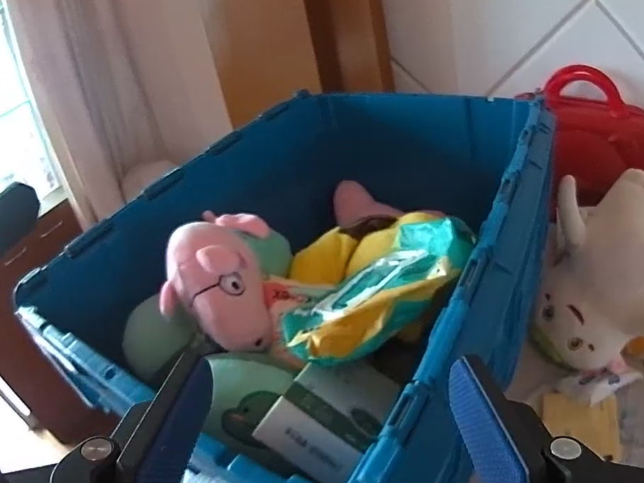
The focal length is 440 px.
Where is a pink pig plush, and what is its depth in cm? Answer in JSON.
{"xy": [212, 267], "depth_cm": 34.1}
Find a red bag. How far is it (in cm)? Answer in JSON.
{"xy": [606, 136], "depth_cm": 61.9}
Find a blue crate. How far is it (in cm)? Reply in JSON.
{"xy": [472, 158], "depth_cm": 62.7}
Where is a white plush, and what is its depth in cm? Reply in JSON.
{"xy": [618, 274], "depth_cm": 42.8}
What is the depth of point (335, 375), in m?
0.30
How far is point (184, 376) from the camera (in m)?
0.10
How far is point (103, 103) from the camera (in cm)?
128.3
